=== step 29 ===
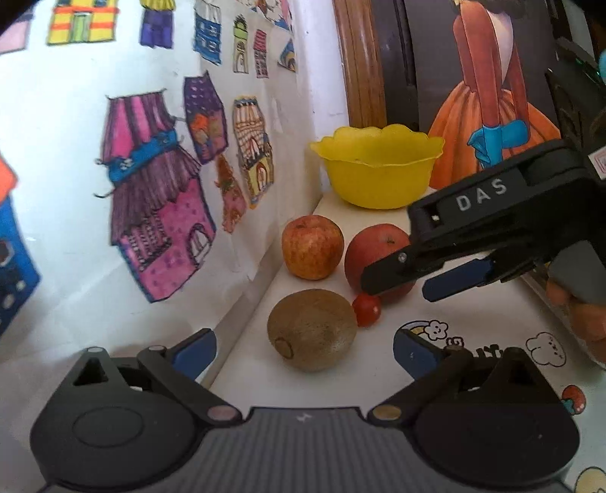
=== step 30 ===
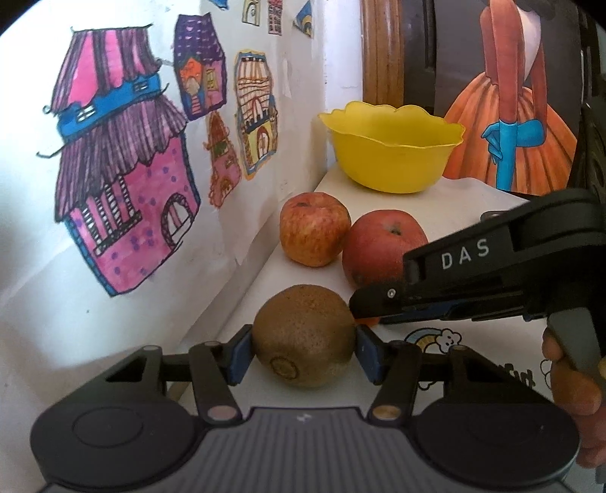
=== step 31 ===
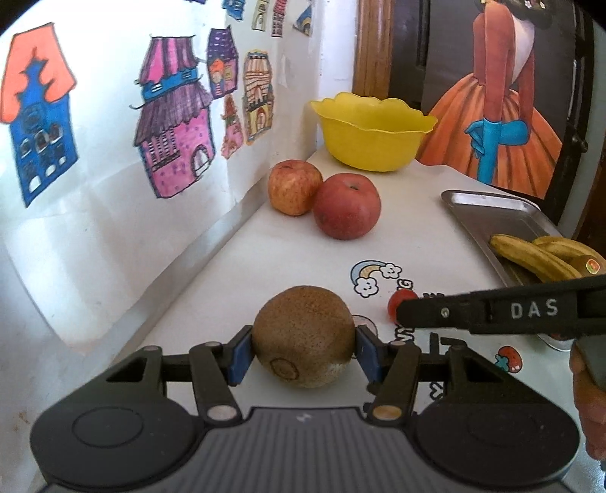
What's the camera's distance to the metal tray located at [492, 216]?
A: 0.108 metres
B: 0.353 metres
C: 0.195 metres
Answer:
B
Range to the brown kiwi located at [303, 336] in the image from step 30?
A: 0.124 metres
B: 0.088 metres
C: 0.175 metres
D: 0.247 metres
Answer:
A
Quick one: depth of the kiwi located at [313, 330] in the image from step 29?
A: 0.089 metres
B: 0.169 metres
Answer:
B
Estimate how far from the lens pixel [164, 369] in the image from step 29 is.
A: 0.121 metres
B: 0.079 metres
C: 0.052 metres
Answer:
B
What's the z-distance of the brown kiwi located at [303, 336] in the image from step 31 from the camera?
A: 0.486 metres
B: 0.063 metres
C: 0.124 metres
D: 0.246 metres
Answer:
C
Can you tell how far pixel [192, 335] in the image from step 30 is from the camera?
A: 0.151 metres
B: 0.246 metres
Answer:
A
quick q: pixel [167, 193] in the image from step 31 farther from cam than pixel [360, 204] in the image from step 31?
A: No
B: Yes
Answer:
A
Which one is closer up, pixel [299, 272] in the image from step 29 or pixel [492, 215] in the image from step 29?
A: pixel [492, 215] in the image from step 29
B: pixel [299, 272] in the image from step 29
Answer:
A
